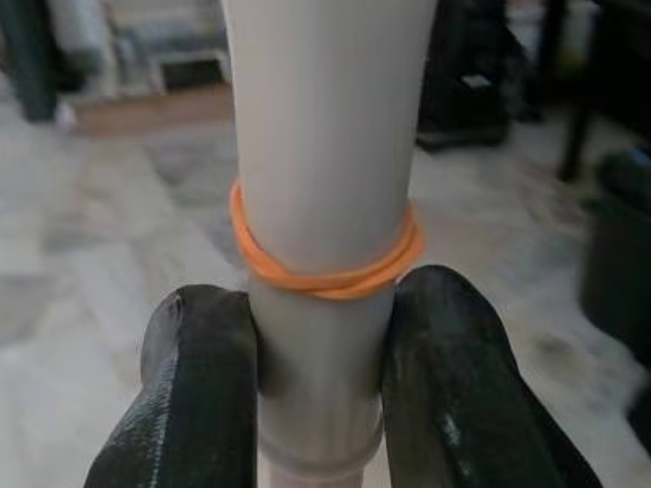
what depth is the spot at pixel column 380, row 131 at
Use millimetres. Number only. 79
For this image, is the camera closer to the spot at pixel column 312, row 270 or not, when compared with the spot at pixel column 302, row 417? Yes
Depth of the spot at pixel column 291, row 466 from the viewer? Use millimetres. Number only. 107
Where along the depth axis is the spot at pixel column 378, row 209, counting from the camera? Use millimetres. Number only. 81
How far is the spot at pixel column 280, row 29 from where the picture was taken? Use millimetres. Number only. 63
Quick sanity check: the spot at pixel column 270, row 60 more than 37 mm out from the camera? Yes
